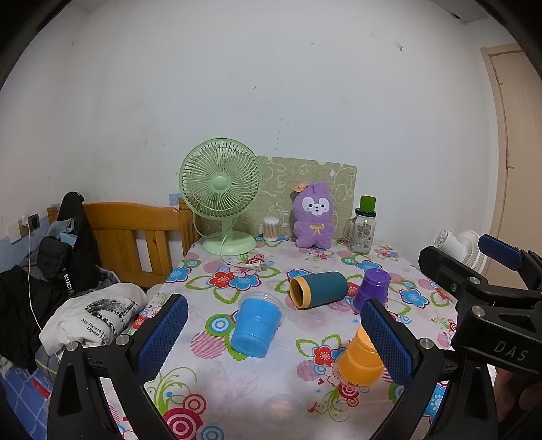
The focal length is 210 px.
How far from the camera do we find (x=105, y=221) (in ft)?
2.195

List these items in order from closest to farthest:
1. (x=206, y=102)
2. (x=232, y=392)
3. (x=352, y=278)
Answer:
(x=232, y=392), (x=352, y=278), (x=206, y=102)

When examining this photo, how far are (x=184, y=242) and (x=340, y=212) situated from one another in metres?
0.587

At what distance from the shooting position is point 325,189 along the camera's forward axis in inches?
27.16

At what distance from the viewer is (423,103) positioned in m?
0.593

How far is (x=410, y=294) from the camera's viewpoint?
0.412m

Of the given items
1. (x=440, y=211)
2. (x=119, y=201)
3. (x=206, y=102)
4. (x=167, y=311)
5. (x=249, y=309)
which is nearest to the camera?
(x=167, y=311)

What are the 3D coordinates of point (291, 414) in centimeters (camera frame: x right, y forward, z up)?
(2.2, 17.9, -21.0)

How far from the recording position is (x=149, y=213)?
2.214 feet

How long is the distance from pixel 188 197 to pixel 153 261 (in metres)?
0.407

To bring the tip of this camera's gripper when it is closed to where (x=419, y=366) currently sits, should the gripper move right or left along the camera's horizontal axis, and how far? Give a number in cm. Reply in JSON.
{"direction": "right", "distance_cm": 5.5}

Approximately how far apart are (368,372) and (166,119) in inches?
34.65

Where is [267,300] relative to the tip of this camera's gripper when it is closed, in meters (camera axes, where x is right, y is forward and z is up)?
(-0.008, 0.170, -0.060)

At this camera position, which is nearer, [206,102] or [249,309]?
[249,309]

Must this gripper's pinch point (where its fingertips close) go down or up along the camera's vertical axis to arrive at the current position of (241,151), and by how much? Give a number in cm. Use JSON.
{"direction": "up", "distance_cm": 24.6}

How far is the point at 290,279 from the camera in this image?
0.487 meters

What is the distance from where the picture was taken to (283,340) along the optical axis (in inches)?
11.97

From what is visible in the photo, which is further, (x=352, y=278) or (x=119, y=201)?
(x=119, y=201)

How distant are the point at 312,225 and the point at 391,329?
1.918 ft

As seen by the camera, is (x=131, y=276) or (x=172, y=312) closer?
(x=172, y=312)

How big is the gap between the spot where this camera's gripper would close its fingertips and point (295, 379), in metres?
0.189

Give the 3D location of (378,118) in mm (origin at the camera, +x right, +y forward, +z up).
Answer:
(405, 630, 452)

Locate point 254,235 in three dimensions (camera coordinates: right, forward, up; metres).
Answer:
(-0.065, 0.763, 0.003)

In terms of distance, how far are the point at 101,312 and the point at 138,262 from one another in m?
0.434

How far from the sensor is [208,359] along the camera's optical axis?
25.3 centimetres

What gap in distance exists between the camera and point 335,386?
0.710ft

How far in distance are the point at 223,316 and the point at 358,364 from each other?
0.243 meters
